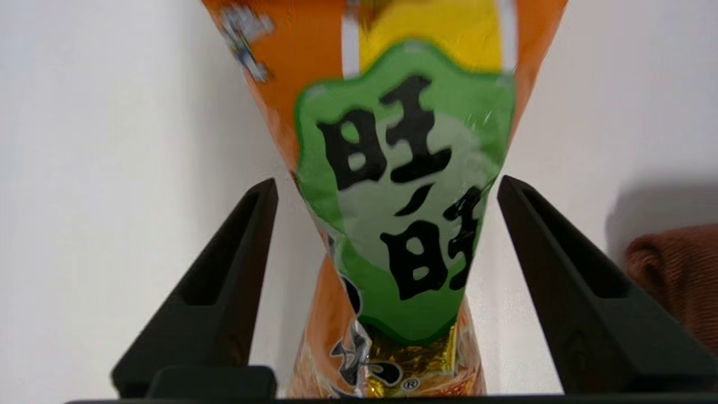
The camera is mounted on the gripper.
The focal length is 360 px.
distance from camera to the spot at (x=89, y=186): 180mm
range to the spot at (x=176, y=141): 171mm
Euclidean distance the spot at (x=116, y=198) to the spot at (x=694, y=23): 266mm
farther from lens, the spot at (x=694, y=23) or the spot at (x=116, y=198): the spot at (x=116, y=198)
